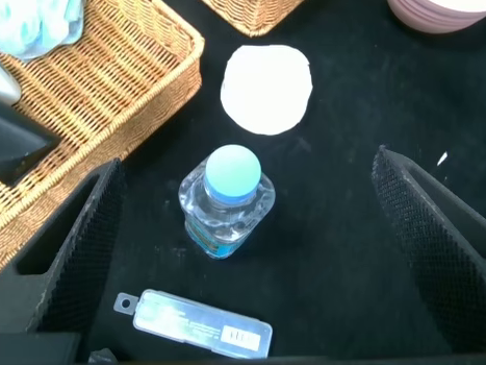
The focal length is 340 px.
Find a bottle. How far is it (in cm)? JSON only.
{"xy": [226, 189], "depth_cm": 18.5}
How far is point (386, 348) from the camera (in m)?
0.312
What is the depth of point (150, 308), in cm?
30.0
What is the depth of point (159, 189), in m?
0.351
